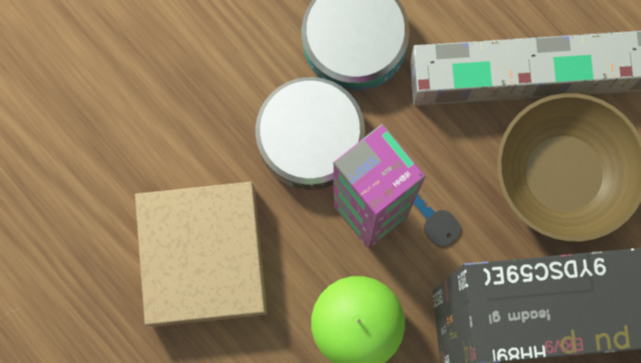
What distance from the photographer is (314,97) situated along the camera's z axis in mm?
843

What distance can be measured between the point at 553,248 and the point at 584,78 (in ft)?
0.443

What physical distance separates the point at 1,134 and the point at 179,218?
17.1 cm

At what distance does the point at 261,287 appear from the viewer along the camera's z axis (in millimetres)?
820

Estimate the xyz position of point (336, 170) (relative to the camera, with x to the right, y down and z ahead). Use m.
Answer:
(0.010, -0.007, 0.689)

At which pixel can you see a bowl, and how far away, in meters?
(571, 167), 0.862 meters

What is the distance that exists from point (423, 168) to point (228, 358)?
8.47 inches

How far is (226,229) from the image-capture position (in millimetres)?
827

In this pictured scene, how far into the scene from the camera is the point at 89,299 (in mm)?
854

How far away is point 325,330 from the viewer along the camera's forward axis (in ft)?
2.597

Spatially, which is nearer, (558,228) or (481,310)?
(481,310)

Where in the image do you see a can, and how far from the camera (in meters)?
(308, 131), 0.839 meters

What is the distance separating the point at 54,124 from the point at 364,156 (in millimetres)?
319

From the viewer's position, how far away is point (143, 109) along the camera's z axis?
34.65 inches

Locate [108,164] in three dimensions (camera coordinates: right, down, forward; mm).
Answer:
(-170, -14, 873)

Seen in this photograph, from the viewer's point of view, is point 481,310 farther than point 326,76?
No

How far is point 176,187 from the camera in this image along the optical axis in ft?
2.850

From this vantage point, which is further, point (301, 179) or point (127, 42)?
point (127, 42)

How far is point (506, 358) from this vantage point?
0.627 metres
